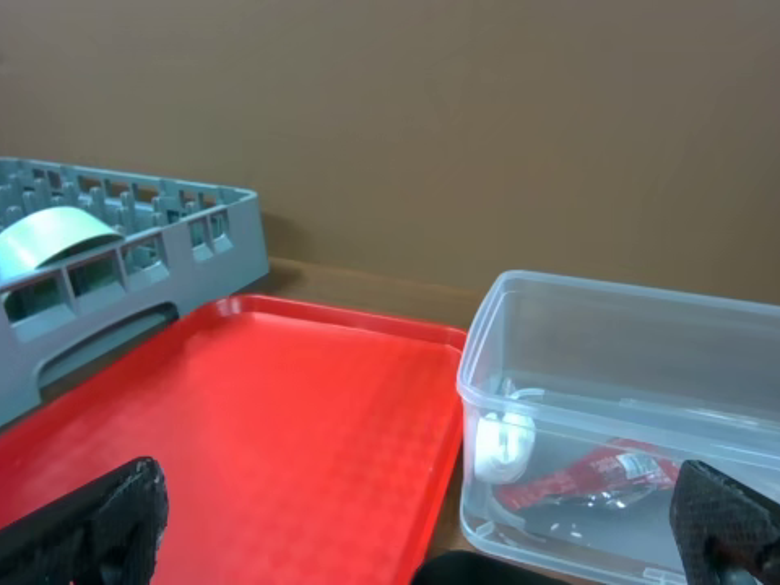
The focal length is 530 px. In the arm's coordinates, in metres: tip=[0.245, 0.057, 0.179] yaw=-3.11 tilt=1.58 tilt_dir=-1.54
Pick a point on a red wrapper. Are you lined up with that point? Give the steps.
Red wrapper: at (613, 468)
Where the gripper would land, going straight down: below the picture
Offset right in the picture ~ 0.112 m
Offset up in the picture ~ 0.156 m
Picture right, in the arm's axes = (cos(yaw), sin(yaw)) = (cos(-3.11), sin(-3.11)) = (-1.000, -0.032)
Picture up, in the arm's axes = (-sin(yaw), cos(yaw)) = (0.032, -1.000)
Move = offset right * picture right + offset up * picture up = 0.112 * (-1.000, -0.032) + 0.156 * (0.032, -1.000) = (-0.107, -0.160) m
Target = tip + move = (0.245, 0.057) + (-0.107, -0.160) = (0.138, -0.103) m
Distance to move = sqrt((-0.107)**2 + (-0.160)**2) = 0.192 m
Lined up (within 0.02 m)? 0.192 >= 0.02, so no
